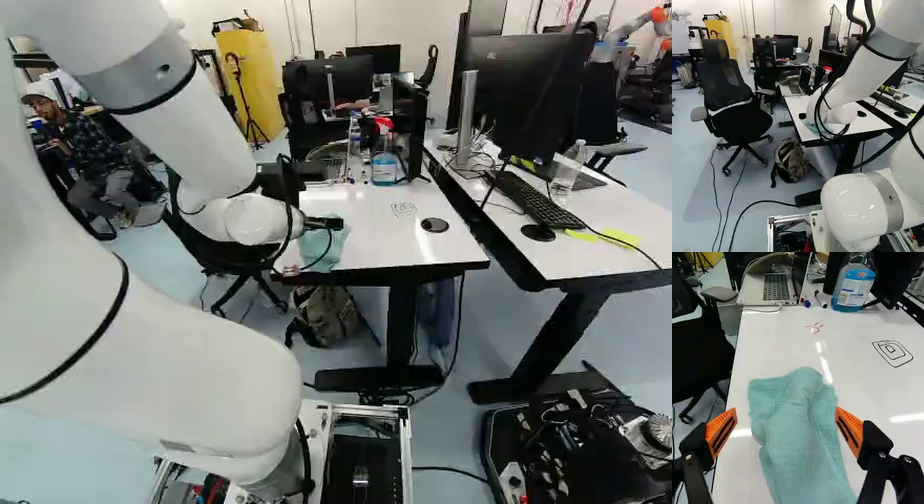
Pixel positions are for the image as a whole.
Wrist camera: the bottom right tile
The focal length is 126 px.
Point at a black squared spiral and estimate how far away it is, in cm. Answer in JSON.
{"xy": [892, 353], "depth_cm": 33.4}
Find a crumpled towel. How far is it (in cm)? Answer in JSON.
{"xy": [797, 425], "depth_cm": 17.3}
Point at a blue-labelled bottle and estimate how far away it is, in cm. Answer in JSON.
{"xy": [853, 284], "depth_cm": 37.7}
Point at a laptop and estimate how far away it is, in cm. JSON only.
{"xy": [770, 288], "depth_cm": 52.4}
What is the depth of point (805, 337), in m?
0.37
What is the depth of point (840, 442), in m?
0.21
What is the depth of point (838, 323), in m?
0.41
